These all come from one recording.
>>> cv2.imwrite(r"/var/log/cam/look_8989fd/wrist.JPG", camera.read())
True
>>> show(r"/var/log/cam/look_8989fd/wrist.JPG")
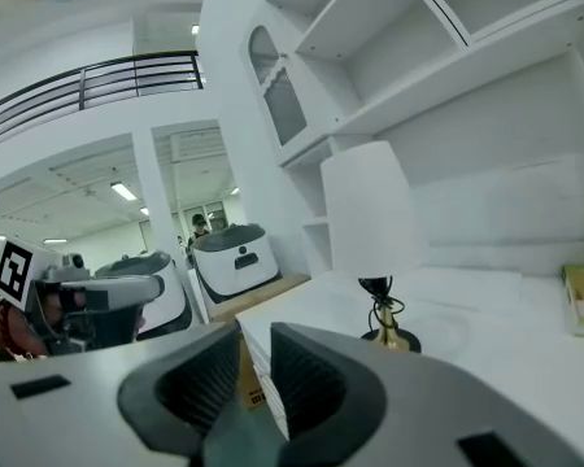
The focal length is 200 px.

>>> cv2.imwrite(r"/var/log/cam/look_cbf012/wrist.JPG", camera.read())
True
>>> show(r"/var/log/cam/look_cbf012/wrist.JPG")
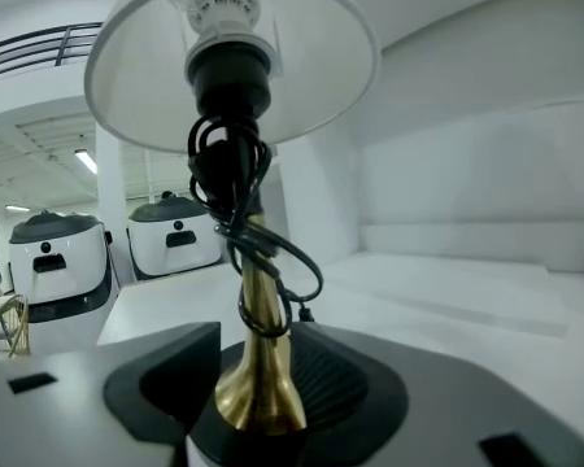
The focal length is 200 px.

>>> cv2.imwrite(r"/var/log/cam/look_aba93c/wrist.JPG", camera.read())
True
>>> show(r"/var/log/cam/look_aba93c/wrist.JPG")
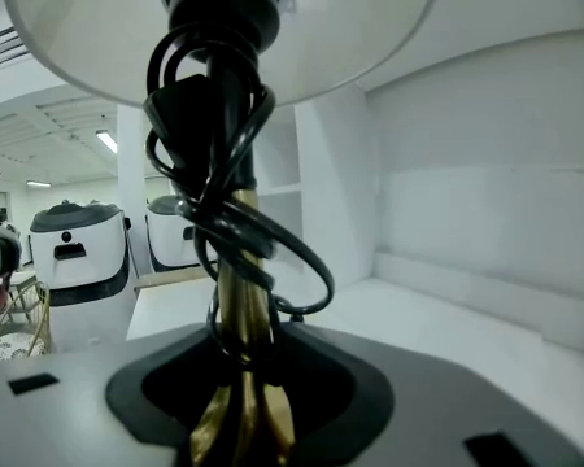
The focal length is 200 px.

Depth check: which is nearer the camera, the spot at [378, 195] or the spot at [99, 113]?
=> The spot at [378, 195]
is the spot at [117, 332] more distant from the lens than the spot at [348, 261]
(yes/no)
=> Yes
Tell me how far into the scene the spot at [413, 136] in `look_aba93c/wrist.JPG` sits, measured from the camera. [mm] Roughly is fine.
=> 404 millimeters
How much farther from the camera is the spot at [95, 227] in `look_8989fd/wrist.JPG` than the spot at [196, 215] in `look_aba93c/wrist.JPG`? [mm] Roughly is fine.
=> 2928 millimeters
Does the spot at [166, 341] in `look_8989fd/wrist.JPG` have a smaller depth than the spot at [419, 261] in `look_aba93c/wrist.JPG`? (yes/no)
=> Yes
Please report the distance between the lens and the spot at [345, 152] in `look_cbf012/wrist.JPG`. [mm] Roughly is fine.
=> 487 millimeters
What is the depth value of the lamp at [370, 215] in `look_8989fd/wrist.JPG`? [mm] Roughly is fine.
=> 253 millimeters
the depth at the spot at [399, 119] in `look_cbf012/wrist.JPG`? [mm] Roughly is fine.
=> 405 millimeters
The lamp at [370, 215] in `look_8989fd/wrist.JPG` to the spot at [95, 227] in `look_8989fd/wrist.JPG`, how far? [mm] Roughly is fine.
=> 5196 millimeters
